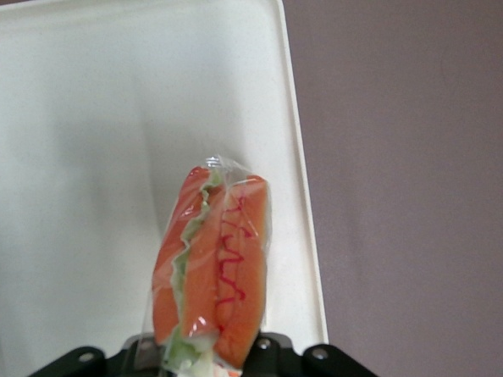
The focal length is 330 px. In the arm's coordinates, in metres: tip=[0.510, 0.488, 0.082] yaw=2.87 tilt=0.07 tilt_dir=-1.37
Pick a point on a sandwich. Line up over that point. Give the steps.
Sandwich: at (212, 263)
Going straight down, the gripper lands at: (215, 315)
Offset right in the image ~ 0.001 m
Offset up in the image ~ 0.029 m
Image right, in the arm's axes = (cos(yaw), sin(yaw)) = (cos(2.87), sin(2.87)) = (-0.963, 0.268)
Image up, in the arm's axes = (-sin(yaw), cos(yaw)) = (-0.268, -0.963)
Move = offset right * image right + offset up * image up = 0.001 * (-0.963, 0.268) + 0.029 * (-0.268, -0.963) = (-0.009, -0.028) m
Target = tip + move = (0.510, 0.488) + (-0.009, -0.028) = (0.501, 0.460) m
Length of the move = sqrt((-0.009)**2 + (-0.028)**2) = 0.029 m
Lined up to begin with (within 0.02 m)? 0.029 >= 0.02, so no
